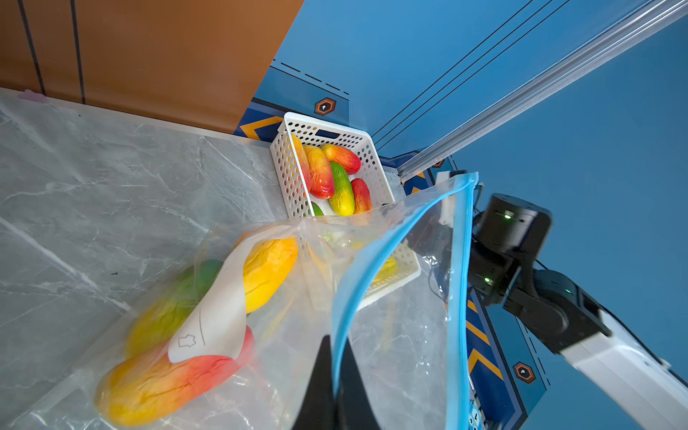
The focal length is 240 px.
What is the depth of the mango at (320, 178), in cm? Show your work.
True size ≈ 10.5 cm
Edge pixels: (316, 147), (323, 199)
Size in pixels = sqrt((323 - 316)^2 + (199 - 147)^2) = 52 px
Distance = focal length * true size / size in pixels = 240 * 10.5 / 52 = 48.5 cm
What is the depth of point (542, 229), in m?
0.29
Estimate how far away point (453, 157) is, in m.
0.75
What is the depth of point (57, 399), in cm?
22.0
